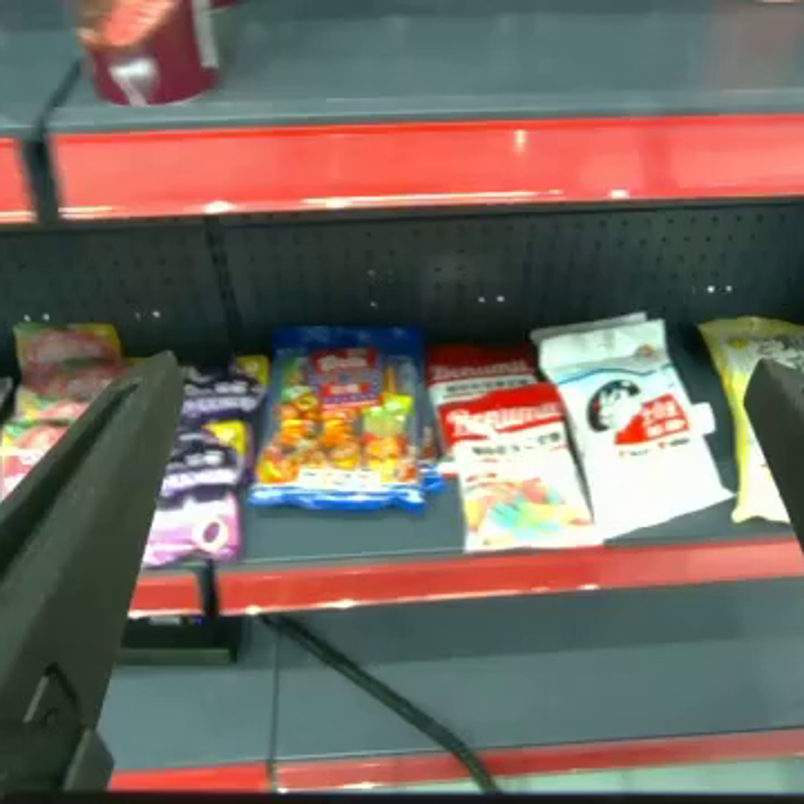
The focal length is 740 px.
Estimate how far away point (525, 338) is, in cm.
84.1
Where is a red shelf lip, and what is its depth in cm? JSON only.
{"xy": [284, 168], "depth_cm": 35.9}
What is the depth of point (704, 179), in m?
0.374
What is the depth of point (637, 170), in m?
0.371
